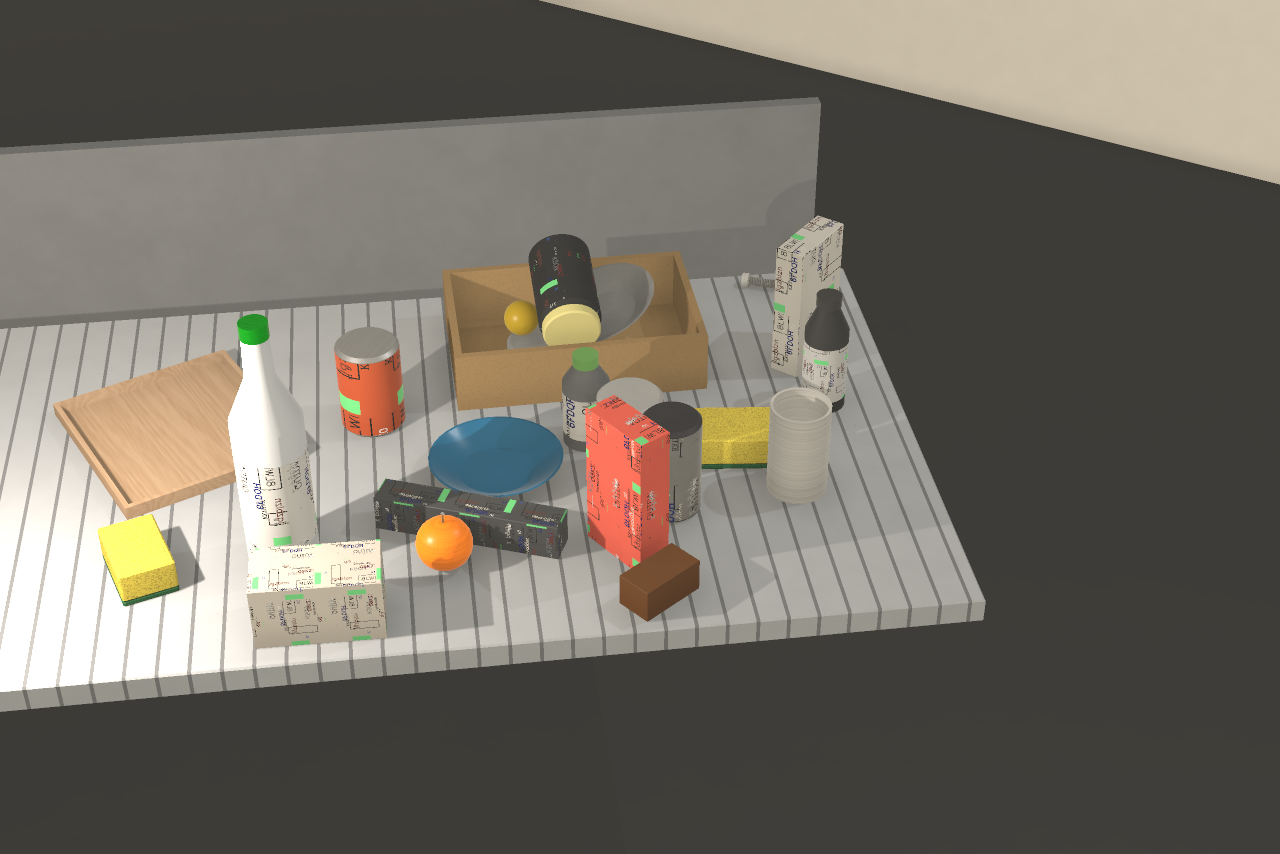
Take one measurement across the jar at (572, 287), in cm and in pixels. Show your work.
True size ≈ 7.2 cm
Edges: (534, 294), (595, 284)
Apparent size = √((595 - 534)² + (294 - 284)²) = 62 px
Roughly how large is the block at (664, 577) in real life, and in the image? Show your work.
True size ≈ 9.0 cm
Edges: (623, 605), (695, 558)
Apparent size = √((695 - 623)² + (605 - 558)²) = 86 px
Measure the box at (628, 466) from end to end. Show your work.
True size ≈ 18.1 cm
Edges: (627, 404), (630, 567)
Apparent size = √((630 - 627)² + (567 - 404)²) = 163 px
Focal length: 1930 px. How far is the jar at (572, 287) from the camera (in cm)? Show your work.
Depth = focal length · true size / apparent size = 1930 · 7.2 / 62 = 224.1 cm
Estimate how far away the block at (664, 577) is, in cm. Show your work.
Depth = focal length · true size / apparent size = 1930 · 9.0 / 86 = 202.0 cm
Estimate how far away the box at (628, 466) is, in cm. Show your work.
Depth = focal length · true size / apparent size = 1930 · 18.1 / 163 = 214.3 cm
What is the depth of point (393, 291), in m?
2.74
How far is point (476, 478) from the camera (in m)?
2.18
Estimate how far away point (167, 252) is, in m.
2.65
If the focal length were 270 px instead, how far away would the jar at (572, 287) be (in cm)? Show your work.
Depth = focal length · true size / apparent size = 270 · 7.2 / 62 = 31.4 cm
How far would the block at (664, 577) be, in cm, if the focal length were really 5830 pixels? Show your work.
Depth = focal length · true size / apparent size = 5830 · 9.0 / 86 = 610.1 cm
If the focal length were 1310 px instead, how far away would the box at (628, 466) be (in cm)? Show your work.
Depth = focal length · true size / apparent size = 1310 · 18.1 / 163 = 145.5 cm
